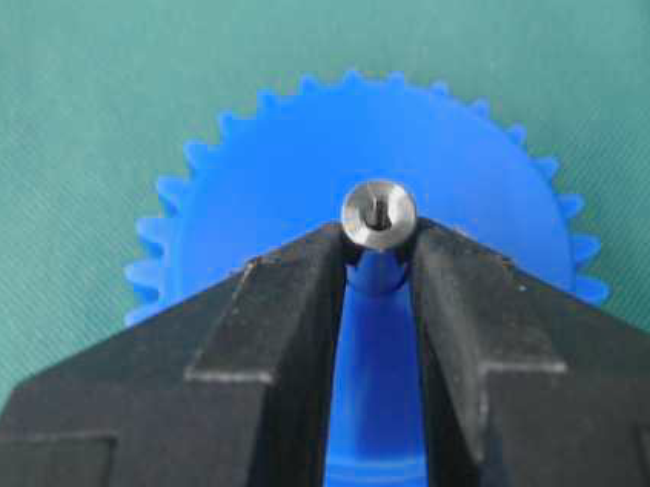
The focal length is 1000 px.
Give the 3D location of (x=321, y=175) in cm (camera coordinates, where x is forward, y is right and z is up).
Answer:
(17.7, -0.1, 1.2)

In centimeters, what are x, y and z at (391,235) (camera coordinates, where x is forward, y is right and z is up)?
(15.6, 1.0, 0.1)

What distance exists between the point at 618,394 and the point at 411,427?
0.275 ft

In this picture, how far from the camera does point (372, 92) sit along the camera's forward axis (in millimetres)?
183

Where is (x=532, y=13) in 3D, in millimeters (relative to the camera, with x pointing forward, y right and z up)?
(237, 50, 56)

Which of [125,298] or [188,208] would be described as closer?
[188,208]

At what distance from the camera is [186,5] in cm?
23.4

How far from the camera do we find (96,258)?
0.706 ft

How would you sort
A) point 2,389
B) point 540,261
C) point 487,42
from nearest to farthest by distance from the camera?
1. point 540,261
2. point 2,389
3. point 487,42

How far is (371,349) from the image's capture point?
0.17 meters

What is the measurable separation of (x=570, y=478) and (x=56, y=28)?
0.19 metres

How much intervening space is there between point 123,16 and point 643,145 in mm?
124

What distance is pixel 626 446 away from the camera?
7.8cm

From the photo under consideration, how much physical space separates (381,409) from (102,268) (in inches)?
3.05

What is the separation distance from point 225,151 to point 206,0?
0.07m

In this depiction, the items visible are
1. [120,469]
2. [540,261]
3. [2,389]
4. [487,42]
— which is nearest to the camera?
[120,469]

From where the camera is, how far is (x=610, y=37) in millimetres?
235

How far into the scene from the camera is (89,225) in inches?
8.56

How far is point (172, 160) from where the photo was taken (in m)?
0.22

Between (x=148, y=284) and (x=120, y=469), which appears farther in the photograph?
(x=148, y=284)

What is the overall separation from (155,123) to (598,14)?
109 mm

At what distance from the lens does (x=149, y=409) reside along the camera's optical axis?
3.27 inches
